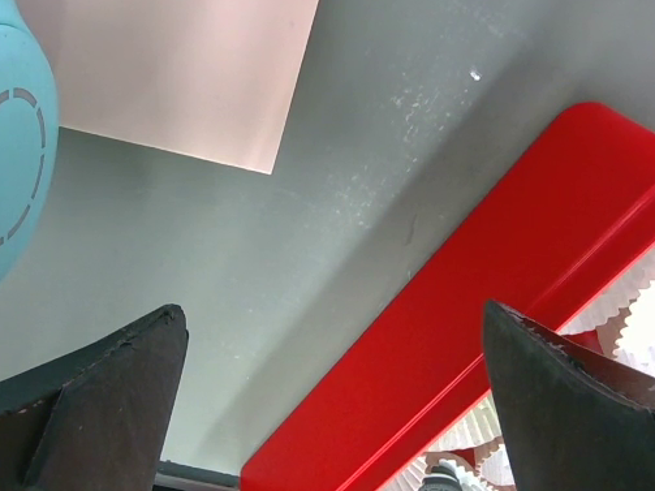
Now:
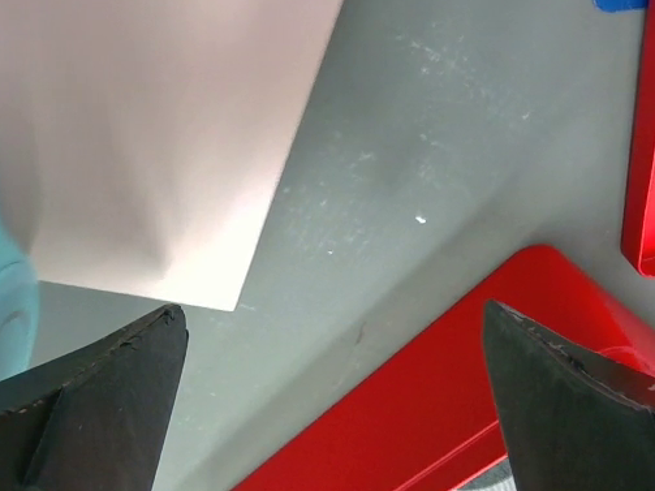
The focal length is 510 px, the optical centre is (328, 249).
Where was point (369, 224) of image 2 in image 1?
[418, 81]
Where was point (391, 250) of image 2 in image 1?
[443, 117]
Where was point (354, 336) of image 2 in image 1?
[403, 234]
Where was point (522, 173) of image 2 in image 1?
[589, 14]
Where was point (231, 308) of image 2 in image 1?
[267, 173]
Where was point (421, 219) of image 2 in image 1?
[475, 75]
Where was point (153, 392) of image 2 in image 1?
on the gripper
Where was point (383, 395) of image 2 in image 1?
[440, 293]
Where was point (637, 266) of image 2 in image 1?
out of view
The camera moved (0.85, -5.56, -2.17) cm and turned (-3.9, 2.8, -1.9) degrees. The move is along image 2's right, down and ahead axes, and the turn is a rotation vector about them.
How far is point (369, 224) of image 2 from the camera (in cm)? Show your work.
In image 1: (418, 81)
Lens distortion: small
With the camera's turn undone = (418, 81) rotated by (3.9, -2.8, 1.9) degrees = (401, 46)
Shift in y = 46 - 224 = -178 px
Pixels from centre = 46 - 249 = -203 px
Depth = (focal length × move down - pixels from centre × move ahead) / shift = (510 × (-5.56) - (-203) × (-2.17)) / (-178) = (-2835.6 - 440.51) / (-178) = -3276.11 / (-178) = 18.4 cm
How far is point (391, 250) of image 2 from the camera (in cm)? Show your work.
In image 1: (443, 117)
Lens distortion: small
With the camera's turn undone = (443, 117) rotated by (3.9, -2.8, 1.9) degrees = (424, 84)
Shift in y = 84 - 250 = -166 px
Pixels from centre = 84 - 249 = -165 px
Depth = (focal length × move down - pixels from centre × move ahead) / shift = (510 × (-5.56) - (-165) × (-2.17)) / (-166) = (-2835.6 - 358.05) / (-166) = -3193.65 / (-166) = 19.2 cm
